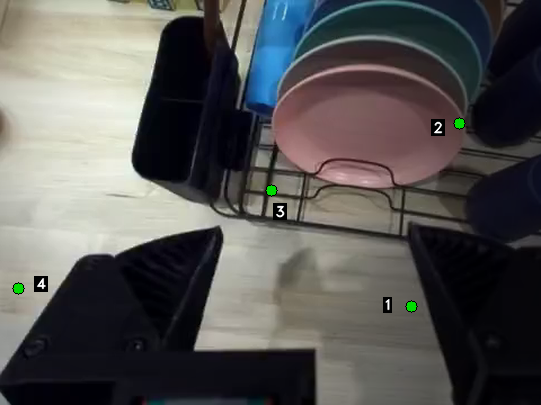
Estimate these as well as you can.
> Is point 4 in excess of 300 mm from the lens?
yes
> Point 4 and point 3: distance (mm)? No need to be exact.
Estimated: 289 mm.
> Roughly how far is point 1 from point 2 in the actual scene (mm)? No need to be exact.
Looks like 198 mm.
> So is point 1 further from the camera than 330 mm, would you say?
yes
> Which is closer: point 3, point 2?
It looks like point 2 is nearer.
